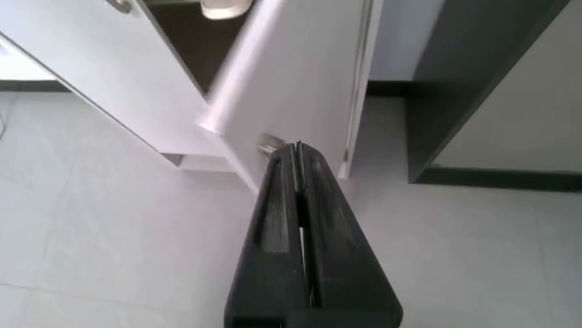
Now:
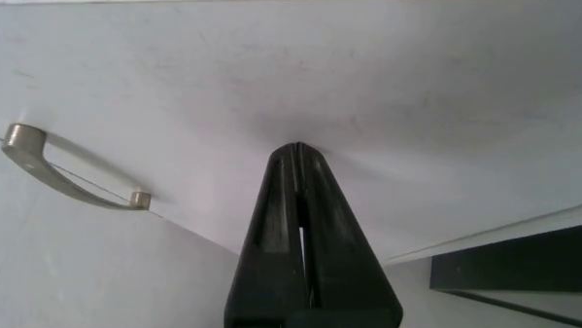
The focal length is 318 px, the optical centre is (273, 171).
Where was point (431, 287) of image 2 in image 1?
[410, 181]
